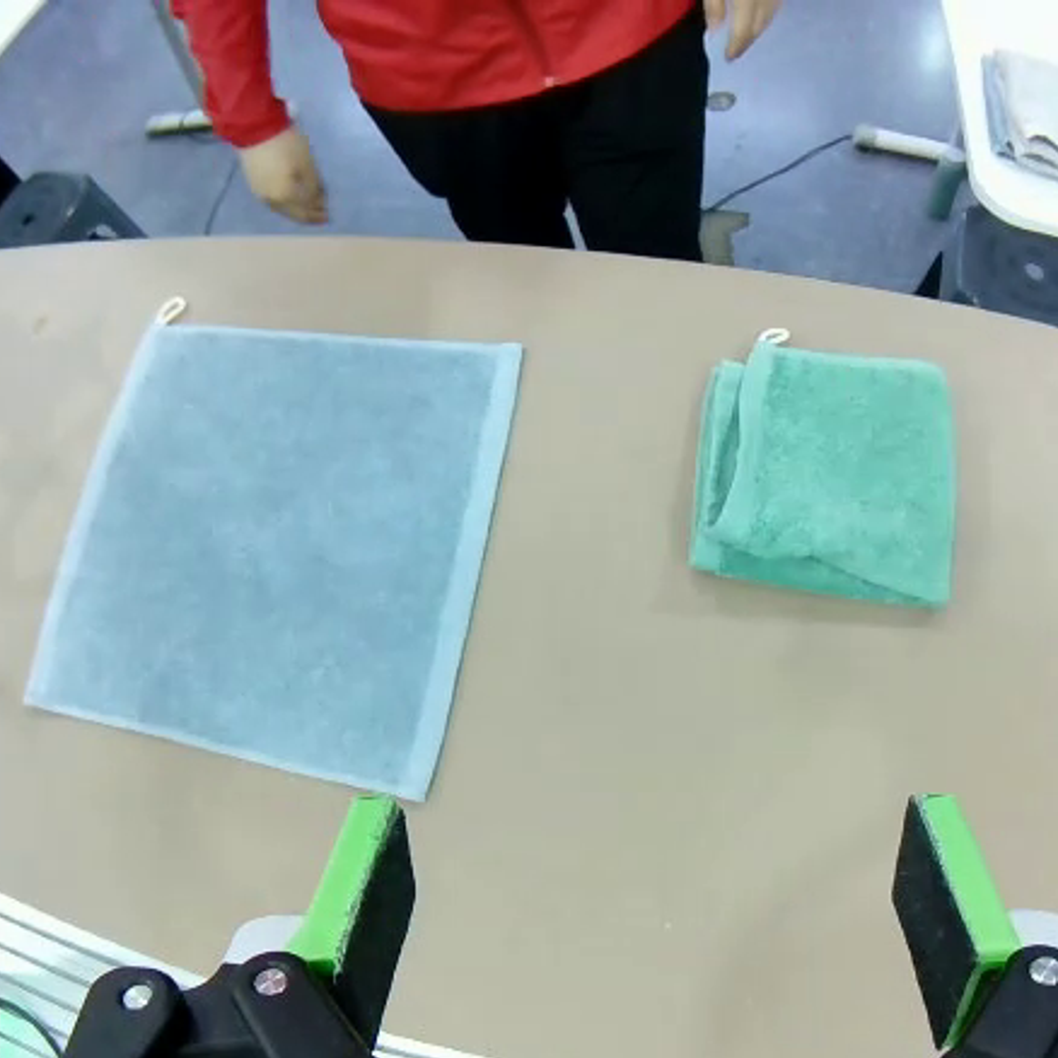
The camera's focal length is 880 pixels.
Q: Please check if the mint green towel @ 829,469's width goes beyond 0.4 meters.
A: Yes
B: No
A: B
Q: What's the z-distance of the mint green towel @ 829,469 from the camera?
A: 0.319 meters
B: 0.179 meters
C: 0.569 meters
A: C
Q: I'm wondering how far the pale blue-grey towel @ 278,542 is from the mint green towel @ 829,469.
A: 0.391 meters
B: 0.212 meters
A: A
